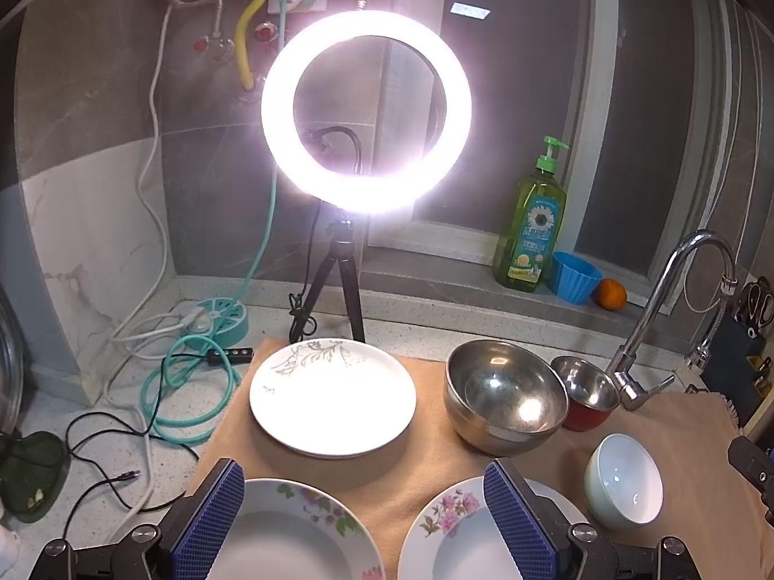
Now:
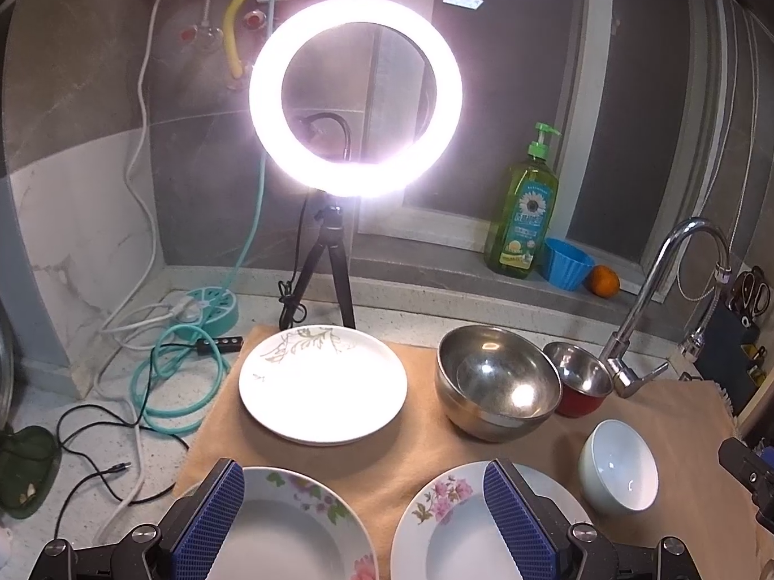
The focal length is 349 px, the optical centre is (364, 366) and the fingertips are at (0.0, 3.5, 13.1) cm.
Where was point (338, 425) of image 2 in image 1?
[347, 438]
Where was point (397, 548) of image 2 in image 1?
[404, 560]
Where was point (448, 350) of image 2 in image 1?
[456, 364]
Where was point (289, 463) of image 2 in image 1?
[299, 476]
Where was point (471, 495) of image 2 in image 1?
[478, 509]
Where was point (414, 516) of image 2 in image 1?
[421, 529]
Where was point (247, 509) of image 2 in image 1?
[255, 518]
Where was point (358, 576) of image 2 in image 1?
out of view
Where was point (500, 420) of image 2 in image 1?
[507, 434]
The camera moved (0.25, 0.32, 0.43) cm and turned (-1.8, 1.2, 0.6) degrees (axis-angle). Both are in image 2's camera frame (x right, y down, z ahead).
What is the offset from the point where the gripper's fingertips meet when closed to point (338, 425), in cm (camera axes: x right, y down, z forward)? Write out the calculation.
In image 1: (347, 438)
Lens distortion: small
With the camera's turn undone = (347, 438) rotated by (1.8, -1.2, -0.6) degrees = (340, 427)
Shift in x = 340 - 338 = 2 px, too small to triangulate
Estimated depth ~ 34.1 cm
Right of the camera = (x - centre x) * depth / focal length = (338 - 364) * 34.1 / 349 = -2.5 cm
Down from the camera = (y - centre y) * depth / focal length = (425 - 366) * 34.1 / 349 = 5.8 cm
From the fingertips = (right, down, depth) - fingertips = (-2.5, 5.8, 34.1) - (0.0, 3.5, 13.1) = (-2.5, 2.3, 21.0) cm
Between the fingers? no
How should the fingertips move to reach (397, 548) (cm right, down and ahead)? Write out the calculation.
In image 1: (404, 560)
Lens distortion: too large to triangulate
Estimated depth ~ 24.2 cm
Right of the camera ~ 2.5 cm
Down from the camera ~ 14.0 cm
From the fingertips = (right, down, depth) - fingertips = (2.5, 14.0, 24.2) - (0.0, 3.5, 13.1) = (2.5, 10.5, 11.1) cm
Between the fingers? no
